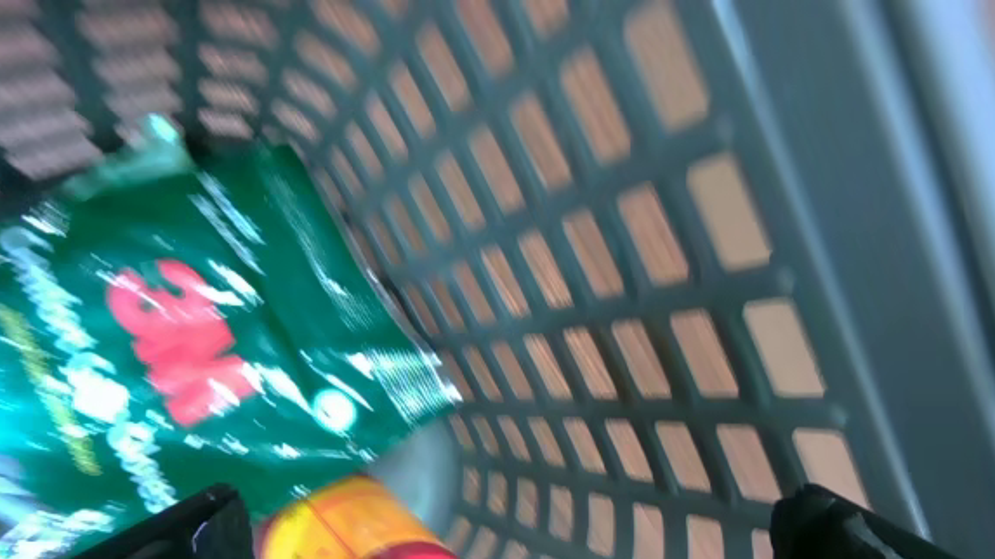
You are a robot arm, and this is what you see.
Query: From which side should air be blown at the grey basket at column 648, row 184 to move it toward the photo's middle, left or right?
Result: right
Query: For a person standing where the camera is and facing the same way, which hand, right or left, is farther from the grey basket at column 648, row 184?
Result: left
